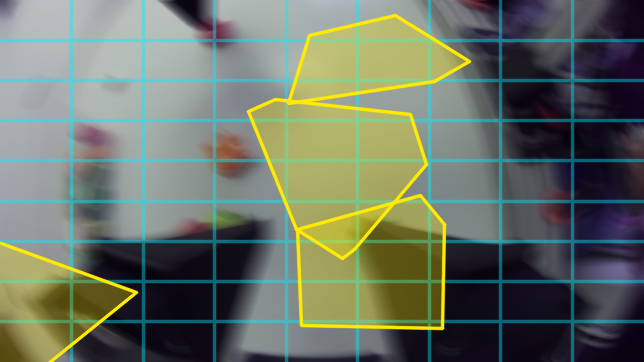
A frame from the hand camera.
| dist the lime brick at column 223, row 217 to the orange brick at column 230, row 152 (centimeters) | 6.0 |
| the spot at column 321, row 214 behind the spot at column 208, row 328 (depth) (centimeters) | 14.6 |
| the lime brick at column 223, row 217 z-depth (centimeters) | 17.7 |
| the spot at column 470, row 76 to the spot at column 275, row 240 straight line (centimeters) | 26.5 |
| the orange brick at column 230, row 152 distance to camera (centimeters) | 20.0 |
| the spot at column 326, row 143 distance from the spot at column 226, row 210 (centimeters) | 11.4 |
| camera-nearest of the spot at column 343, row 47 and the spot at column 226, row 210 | spot at column 226, row 210 |
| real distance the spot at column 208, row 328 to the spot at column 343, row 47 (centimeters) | 26.8 |
